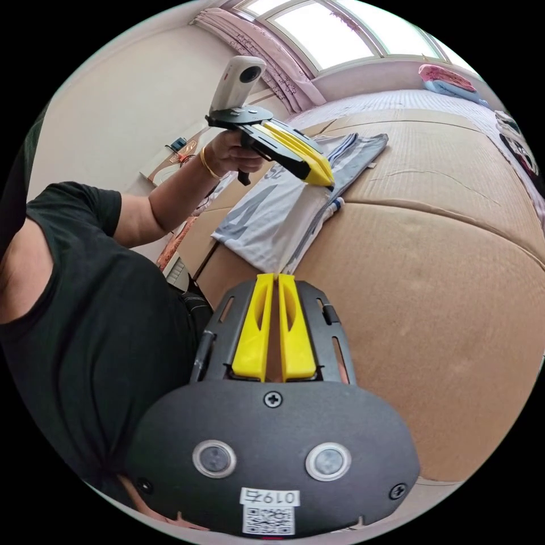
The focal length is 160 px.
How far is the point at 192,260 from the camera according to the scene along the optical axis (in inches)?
30.62

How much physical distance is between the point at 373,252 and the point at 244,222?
454mm

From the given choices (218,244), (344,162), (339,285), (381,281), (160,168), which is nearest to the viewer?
(381,281)

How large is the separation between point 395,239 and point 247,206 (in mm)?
568

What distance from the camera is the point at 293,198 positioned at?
44.6cm

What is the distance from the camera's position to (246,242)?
480mm

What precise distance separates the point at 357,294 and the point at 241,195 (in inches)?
32.49

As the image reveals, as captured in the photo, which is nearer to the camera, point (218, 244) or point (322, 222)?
point (322, 222)

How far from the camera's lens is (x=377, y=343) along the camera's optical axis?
0.177 meters

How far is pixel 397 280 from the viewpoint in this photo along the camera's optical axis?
19.5 centimetres

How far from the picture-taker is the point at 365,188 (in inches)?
12.37

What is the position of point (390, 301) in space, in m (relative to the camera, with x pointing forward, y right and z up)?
(0.191, 0.170, -0.036)

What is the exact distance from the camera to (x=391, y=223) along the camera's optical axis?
23.8 cm

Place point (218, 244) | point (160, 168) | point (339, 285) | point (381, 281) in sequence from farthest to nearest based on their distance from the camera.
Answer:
point (160, 168)
point (218, 244)
point (339, 285)
point (381, 281)

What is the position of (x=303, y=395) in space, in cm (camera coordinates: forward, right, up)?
(4.7, 1.1, -4.2)

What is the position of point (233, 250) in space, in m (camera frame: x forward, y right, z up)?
(0.489, -0.121, 0.085)

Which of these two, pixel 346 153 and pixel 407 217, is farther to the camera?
pixel 346 153

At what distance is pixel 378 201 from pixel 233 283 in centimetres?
42.4

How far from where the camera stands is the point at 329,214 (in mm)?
320

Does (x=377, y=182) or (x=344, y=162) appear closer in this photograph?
(x=377, y=182)

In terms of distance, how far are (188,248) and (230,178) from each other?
3.231 feet

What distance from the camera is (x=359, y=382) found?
168mm

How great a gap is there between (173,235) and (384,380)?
7.561 feet
